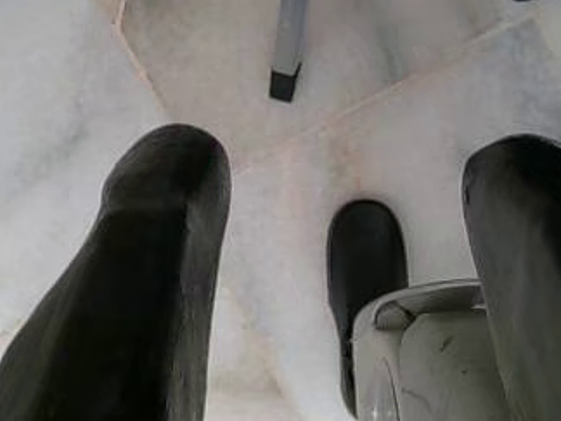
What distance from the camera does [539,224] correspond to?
0.258ft

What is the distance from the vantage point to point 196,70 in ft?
2.093

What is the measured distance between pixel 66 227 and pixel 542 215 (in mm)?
619

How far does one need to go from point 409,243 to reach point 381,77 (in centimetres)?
15.2

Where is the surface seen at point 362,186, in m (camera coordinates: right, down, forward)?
(0.075, -0.023, 0.637)

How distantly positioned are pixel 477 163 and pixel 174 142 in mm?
45

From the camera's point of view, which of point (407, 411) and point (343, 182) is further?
point (343, 182)

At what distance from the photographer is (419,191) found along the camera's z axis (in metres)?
0.634

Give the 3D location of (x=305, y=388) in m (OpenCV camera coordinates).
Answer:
(0.023, 0.158, 0.651)

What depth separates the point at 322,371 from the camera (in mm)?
649

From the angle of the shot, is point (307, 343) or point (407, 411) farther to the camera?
point (307, 343)

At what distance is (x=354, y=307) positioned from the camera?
61.3cm

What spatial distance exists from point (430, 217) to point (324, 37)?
0.189 m

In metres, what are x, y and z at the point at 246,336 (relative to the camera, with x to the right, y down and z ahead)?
(-0.029, 0.112, 0.652)

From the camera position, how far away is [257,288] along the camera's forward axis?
2.128 feet

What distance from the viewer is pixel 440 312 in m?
0.297

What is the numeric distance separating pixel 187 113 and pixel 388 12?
205 millimetres

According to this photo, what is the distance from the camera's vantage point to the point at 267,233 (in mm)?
645

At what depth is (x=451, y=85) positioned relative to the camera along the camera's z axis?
626 millimetres

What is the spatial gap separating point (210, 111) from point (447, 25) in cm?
23.0
